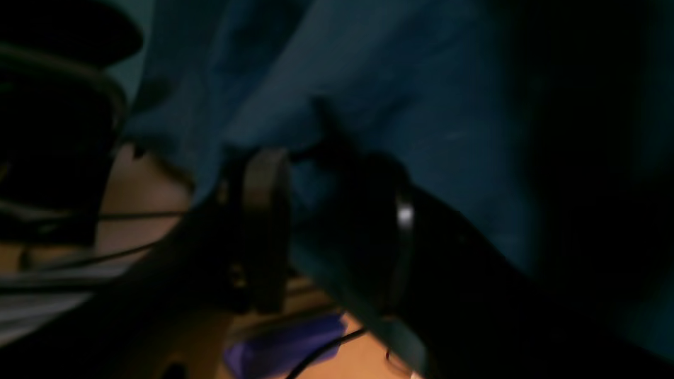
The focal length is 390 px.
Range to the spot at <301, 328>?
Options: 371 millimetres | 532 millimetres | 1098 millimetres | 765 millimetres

371 millimetres

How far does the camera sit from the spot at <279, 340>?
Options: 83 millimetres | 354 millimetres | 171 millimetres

354 millimetres

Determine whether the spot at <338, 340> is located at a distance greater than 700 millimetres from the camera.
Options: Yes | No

No

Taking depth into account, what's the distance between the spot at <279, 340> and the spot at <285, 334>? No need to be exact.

8 millimetres

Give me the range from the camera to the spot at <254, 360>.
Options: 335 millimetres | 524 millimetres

335 millimetres

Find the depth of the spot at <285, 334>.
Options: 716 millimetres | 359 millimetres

359 millimetres

